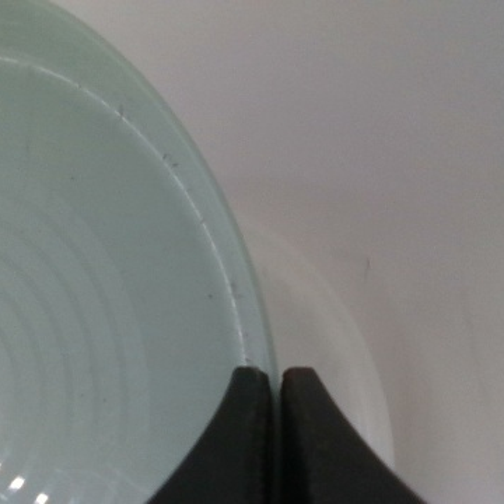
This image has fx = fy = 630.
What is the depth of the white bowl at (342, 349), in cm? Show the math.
True size ~ 3.1 cm
Edge pixels: (277, 361), (356, 322)
Size in pixels = sqrt((356 - 277)**2 + (361 - 322)**2) = 88 px
Distance from the camera = focal length * true size / size in pixels = 630 * 3.1 / 88 = 22.2 cm
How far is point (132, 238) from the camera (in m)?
0.140
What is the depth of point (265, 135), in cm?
24.6
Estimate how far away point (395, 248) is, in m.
0.223
